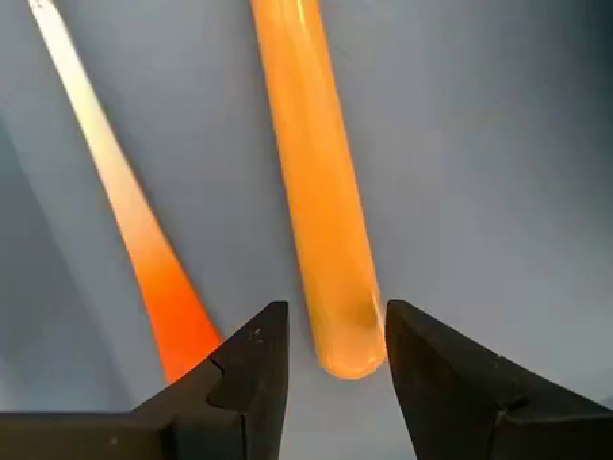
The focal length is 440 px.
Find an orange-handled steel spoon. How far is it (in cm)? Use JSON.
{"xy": [336, 261], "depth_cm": 11.3}
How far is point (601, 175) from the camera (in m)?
0.14
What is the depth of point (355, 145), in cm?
11.7
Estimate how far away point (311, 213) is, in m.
0.11
